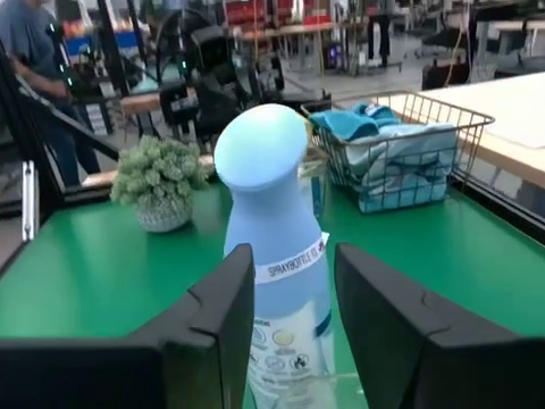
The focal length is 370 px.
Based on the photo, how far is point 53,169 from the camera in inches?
27.88

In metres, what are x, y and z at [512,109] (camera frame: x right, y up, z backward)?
(0.582, 0.230, -0.911)

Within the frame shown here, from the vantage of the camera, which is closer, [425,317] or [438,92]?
[425,317]

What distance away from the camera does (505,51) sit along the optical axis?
379.0 cm

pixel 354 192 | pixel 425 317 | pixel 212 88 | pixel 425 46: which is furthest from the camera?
pixel 425 46

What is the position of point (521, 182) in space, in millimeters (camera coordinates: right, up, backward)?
(444, 40, -671)

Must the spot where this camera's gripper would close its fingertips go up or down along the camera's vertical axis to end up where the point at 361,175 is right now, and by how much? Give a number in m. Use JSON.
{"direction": "up", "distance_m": 0.063}

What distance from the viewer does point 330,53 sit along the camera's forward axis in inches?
189.50

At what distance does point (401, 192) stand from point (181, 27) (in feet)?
1.360

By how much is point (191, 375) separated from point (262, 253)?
142 mm

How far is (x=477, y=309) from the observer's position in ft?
1.231

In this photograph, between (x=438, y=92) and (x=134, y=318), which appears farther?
(x=438, y=92)

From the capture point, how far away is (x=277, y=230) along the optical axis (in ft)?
0.601

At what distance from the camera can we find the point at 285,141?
0.173 m

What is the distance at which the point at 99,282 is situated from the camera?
486 mm

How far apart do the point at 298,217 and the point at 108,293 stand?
1.225ft

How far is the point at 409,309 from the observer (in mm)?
67

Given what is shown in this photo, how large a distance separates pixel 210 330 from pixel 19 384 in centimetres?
3.0

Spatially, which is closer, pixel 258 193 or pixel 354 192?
pixel 258 193

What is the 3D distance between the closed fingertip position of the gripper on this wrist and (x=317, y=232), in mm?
89

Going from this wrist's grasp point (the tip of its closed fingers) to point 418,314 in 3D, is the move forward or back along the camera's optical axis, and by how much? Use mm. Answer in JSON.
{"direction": "back", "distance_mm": 44}

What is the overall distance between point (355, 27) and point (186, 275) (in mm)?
5046

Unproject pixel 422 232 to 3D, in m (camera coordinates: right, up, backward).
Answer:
(0.206, -0.038, -0.513)

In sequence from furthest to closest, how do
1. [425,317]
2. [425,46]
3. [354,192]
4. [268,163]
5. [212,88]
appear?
1. [425,46]
2. [354,192]
3. [212,88]
4. [268,163]
5. [425,317]

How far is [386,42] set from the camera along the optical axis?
4946 millimetres

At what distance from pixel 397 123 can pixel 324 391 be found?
1.664 feet

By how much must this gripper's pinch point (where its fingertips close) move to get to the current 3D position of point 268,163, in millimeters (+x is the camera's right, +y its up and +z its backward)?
(-8, 37, -57)
